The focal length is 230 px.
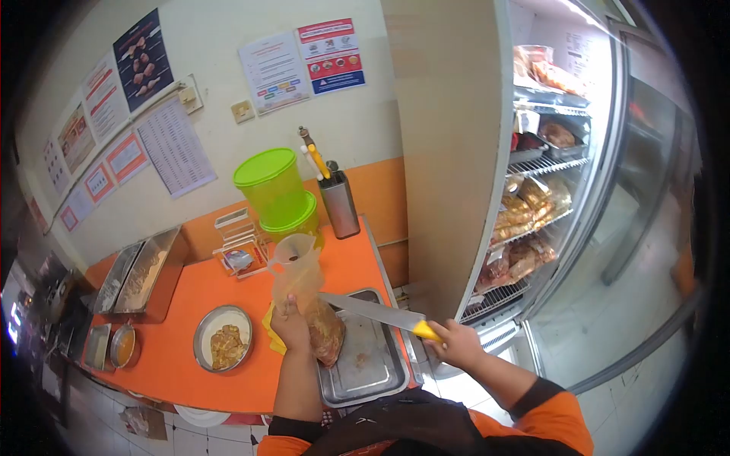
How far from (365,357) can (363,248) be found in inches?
16.19

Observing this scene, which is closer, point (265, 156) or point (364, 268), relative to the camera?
point (265, 156)

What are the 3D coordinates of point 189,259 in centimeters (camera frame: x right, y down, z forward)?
(-87.2, 17.4, 104.3)

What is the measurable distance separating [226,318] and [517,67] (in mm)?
1043

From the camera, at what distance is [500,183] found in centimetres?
34.3

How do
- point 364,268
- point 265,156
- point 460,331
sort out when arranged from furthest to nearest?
point 364,268 > point 265,156 > point 460,331

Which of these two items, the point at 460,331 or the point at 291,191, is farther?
the point at 291,191

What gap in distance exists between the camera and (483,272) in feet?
2.18

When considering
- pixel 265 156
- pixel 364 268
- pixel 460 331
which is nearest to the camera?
pixel 460 331

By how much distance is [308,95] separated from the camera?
2.531 ft

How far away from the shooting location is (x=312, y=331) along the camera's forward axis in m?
0.48

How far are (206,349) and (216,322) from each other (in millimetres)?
97

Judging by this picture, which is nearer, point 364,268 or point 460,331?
point 460,331

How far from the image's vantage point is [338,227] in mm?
873

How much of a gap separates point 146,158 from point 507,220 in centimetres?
136.8

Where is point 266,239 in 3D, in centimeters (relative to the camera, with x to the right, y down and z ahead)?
(-32.9, 5.2, 87.9)

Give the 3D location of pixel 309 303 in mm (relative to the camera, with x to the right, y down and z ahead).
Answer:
(-89, 168, 488)

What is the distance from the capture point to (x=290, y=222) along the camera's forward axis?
29.65 inches

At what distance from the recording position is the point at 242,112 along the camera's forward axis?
29.30 inches

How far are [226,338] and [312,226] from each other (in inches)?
18.39

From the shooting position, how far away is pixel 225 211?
1.02 metres

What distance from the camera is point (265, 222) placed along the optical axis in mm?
734

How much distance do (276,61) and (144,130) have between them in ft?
2.21
